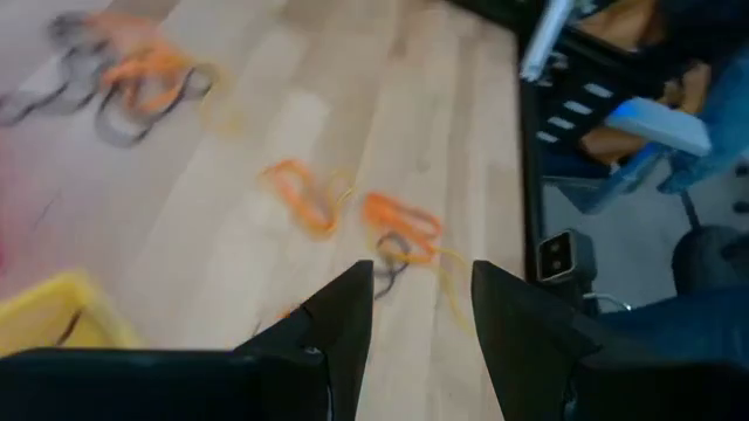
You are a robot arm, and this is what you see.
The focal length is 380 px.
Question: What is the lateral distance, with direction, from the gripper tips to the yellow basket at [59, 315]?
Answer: 7.4 inches left.

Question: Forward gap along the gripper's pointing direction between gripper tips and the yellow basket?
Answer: 3.2 inches.

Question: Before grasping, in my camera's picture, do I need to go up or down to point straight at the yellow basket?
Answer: Down.

